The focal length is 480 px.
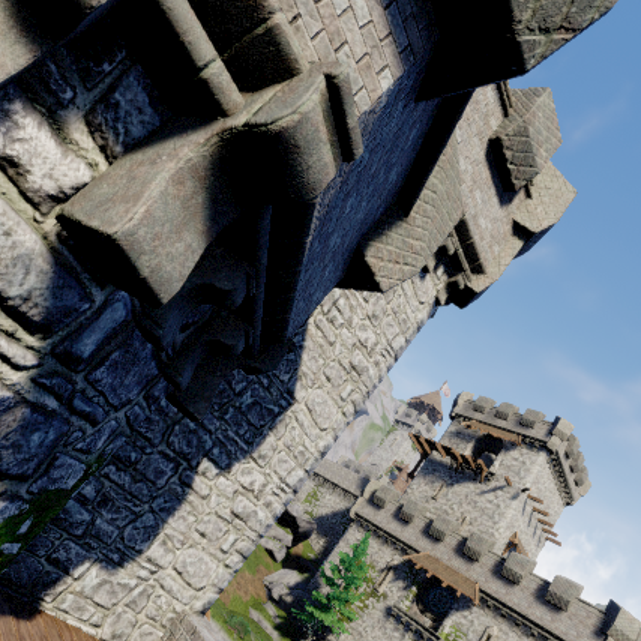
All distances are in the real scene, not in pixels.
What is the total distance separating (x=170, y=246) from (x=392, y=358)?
8.69m

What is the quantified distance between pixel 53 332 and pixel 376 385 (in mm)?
8533

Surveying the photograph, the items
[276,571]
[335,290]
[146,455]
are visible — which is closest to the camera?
[146,455]

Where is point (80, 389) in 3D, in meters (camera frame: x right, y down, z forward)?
(-1.63, 0.47, 3.07)

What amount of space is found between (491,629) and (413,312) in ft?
105

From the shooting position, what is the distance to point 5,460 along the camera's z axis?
2768 mm

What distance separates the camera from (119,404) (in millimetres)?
3797

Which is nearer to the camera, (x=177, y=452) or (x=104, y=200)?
(x=104, y=200)

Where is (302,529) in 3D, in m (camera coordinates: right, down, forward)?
(-2.06, 22.50, 50.47)

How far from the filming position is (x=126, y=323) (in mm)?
3080

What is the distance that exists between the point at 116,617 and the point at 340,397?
5429 mm

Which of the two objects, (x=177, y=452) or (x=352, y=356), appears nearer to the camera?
(x=177, y=452)

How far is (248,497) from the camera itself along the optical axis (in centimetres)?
838

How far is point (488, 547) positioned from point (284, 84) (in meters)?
40.6

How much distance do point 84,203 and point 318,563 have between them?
59.2 m

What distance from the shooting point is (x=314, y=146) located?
2468mm

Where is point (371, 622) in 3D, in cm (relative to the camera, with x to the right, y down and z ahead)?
(384, 2331, 3637)

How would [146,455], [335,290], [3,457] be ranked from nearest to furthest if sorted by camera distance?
[3,457]
[146,455]
[335,290]

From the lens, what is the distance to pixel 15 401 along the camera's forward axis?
2.50 metres

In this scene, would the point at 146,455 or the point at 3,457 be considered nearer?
the point at 3,457

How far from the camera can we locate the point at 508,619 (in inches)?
1301

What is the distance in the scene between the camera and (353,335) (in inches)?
379

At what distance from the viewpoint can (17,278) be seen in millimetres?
2208
